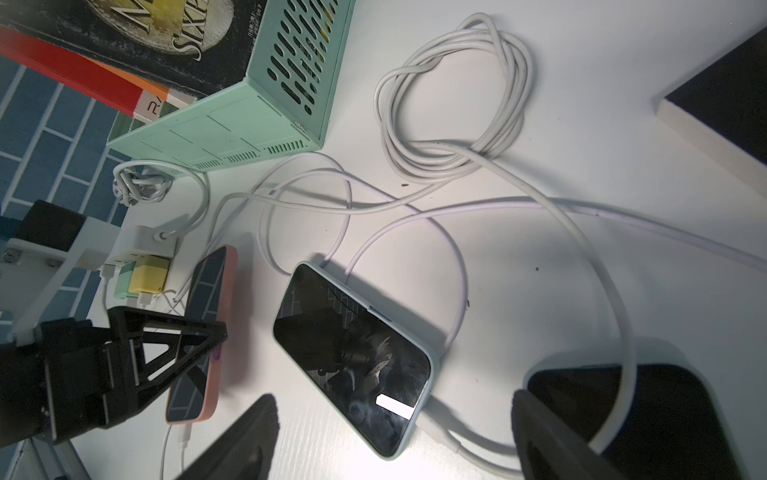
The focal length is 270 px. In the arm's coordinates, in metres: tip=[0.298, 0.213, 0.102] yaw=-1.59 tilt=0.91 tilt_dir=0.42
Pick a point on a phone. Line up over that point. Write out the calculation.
Phone: pixel (371, 367)
Spot straight below the gripper: (457, 380)
Gap right in the image ≈ -0.054 m
Gap up in the image ≈ 0.005 m
Image right, in the arm's axes = (cos(yaw), sin(yaw)) = (cos(-1.59), sin(-1.59)) = (-0.019, -1.000)
Image up, in the arm's axes = (-sin(yaw), cos(yaw)) = (1.000, -0.019)
Move = gap right × image right + gap up × image up = -0.054 × (-0.019, -1.000) + 0.005 × (1.000, -0.019) = (0.006, 0.054) m
New position = tip + move = (0.298, 0.213) + (0.006, 0.054) = (0.304, 0.267) m
Distance to move = √(0.006² + 0.054²) = 0.054 m
Lined up already (within 0.02 m)? 0.054 ≥ 0.02, so no
